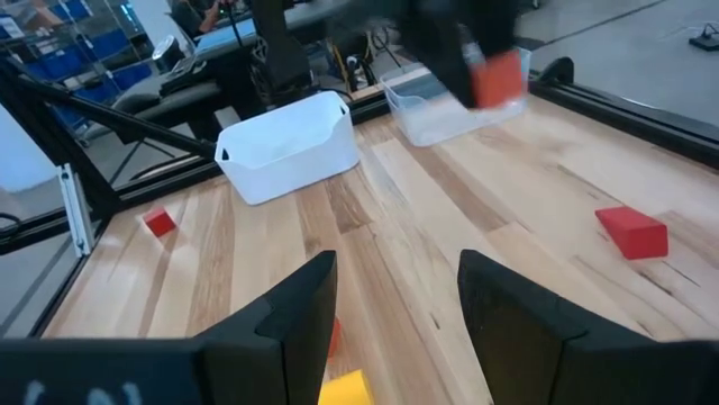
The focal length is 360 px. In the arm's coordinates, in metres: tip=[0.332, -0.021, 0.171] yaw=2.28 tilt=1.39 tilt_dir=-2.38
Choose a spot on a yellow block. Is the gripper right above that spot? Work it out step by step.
Yellow block: at (353, 387)
Spot straight below the gripper: below the image
Error right in the image ≈ -0.059 m
Error up in the image ≈ 0.060 m
Image right, in the arm's axes = (cos(yaw), sin(yaw)) = (cos(2.28), sin(2.28)) = (-0.651, 0.759)
Image up, in the arm's axes = (-sin(yaw), cos(yaw)) = (-0.759, -0.651)
Move = error right · image right + error up · image up = -0.059 · (-0.651, 0.759) + 0.060 · (-0.759, -0.651) = (-0.007, -0.084) m
Target = tip + move = (0.332, -0.021) + (-0.007, -0.084) = (0.325, -0.105) m
Distance to move = √((-0.007)² + (-0.084)²) = 0.084 m
Lined up (within 0.02 m)? 0.084 ≥ 0.02, so no
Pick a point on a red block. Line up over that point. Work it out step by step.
Red block: at (637, 232)
Spot straight below the gripper: below the image
Error right in the image ≈ 0.176 m
Error up in the image ≈ 0.155 m
Image right, in the arm's axes = (cos(yaw), sin(yaw)) = (cos(2.28), sin(2.28)) = (-0.651, 0.759)
Image up, in the arm's axes = (-sin(yaw), cos(yaw)) = (-0.759, -0.651)
Move = error right · image right + error up · image up = 0.176 · (-0.651, 0.759) + 0.155 · (-0.759, -0.651) = (-0.232, 0.033) m
Target = tip + move = (0.332, -0.021) + (-0.232, 0.033) = (0.100, 0.012) m
Distance to move = √((-0.232)² + 0.033²) = 0.234 m
Already lined up (within 0.02 m)? 0.234 ≥ 0.02, so no
